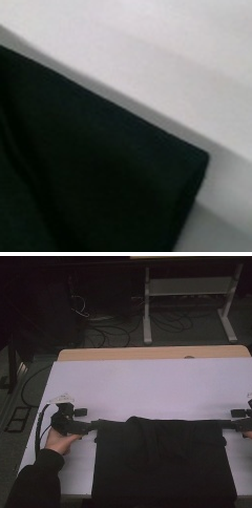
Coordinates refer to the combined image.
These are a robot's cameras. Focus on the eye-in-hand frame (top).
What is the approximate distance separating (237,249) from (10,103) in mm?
101

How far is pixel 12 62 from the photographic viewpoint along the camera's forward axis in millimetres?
179

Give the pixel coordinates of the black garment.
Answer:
(6, 158)

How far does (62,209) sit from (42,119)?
37 mm

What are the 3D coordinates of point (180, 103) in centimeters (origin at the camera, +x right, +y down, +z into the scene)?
(2.1, -0.9, 16.7)

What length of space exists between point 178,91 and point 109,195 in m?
0.05

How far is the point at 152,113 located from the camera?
6.66 inches

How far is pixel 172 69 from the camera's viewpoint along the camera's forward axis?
175 millimetres

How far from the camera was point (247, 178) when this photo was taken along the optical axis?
0.15 metres

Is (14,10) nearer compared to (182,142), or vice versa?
(182,142)

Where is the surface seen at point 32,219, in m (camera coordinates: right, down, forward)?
(-0.035, 0.035, 0.162)

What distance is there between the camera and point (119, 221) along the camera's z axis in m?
0.15

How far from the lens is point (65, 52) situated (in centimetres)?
19.9

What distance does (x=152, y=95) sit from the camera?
17.3cm

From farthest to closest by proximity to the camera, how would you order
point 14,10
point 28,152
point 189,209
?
point 14,10, point 28,152, point 189,209

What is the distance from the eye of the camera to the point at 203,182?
151 mm

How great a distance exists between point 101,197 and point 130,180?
13mm
